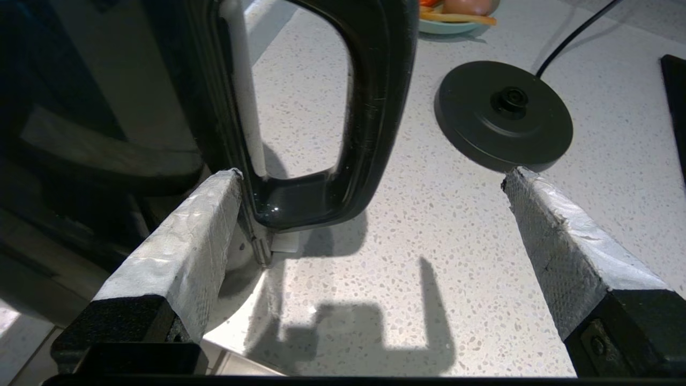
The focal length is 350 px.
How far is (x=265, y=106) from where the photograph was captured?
0.328 metres

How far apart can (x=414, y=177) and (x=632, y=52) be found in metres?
0.405

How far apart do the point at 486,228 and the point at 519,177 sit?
0.191 m

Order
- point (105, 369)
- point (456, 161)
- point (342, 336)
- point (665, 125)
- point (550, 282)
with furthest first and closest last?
point (665, 125) → point (456, 161) → point (342, 336) → point (550, 282) → point (105, 369)

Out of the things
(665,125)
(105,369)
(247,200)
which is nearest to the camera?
(105,369)

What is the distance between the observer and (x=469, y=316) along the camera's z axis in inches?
10.12

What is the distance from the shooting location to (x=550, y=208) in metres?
0.101

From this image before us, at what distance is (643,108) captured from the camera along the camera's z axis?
410mm

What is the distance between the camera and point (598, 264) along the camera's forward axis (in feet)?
0.263

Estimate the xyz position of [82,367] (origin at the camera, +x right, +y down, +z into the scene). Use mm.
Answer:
(-49, 32, 63)

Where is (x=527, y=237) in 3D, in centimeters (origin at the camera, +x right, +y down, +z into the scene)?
(6.0, 1.3, 11.3)

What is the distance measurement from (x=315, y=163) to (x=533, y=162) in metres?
0.204

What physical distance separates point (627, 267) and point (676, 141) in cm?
45.0

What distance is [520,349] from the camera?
0.251 m

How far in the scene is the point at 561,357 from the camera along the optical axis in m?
0.252

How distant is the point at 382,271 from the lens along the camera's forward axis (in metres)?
0.264

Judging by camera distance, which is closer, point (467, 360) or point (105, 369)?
point (105, 369)

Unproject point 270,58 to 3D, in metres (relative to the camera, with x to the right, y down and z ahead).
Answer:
(-0.077, -0.145, 0.359)

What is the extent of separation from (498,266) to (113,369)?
27.6 centimetres

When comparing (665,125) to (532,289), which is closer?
(532,289)

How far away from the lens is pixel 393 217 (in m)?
0.289

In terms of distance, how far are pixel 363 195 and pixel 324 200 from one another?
23 mm
